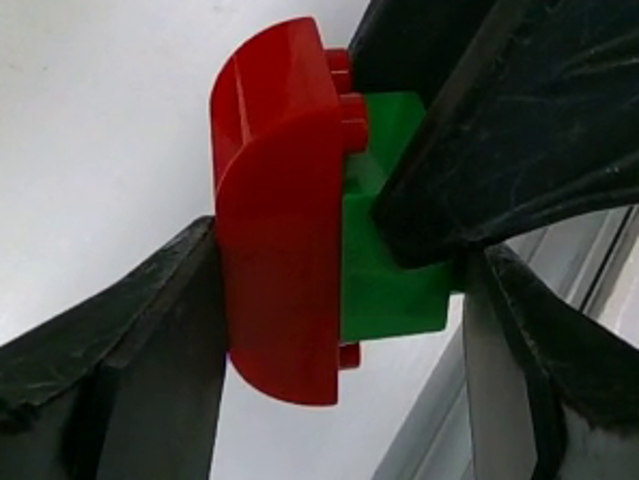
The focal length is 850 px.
Quick one: how much further out is point [536, 252] than point [558, 164]? A rough figure will do.
Answer:
Around 34cm, I think.
Quick one: how much further out is point [581, 106] than point [93, 433]? A rough figure will do.
Answer:
Around 4cm, I think.
Quick one: how much further out is point [261, 412] than point [616, 134]? A rough figure will do.
Answer:
Around 28cm, I think.
Distance, point [136, 397] to point [536, 252]? A rough figure will do.
Answer:
About 40cm.
Distance of point [136, 397] from the lens? A rough figure will do.
Answer:
9cm from the camera.
What distance is there between point [261, 412] and point [581, 106]? A rough figure will do.
Answer:
Best guess: 31cm.
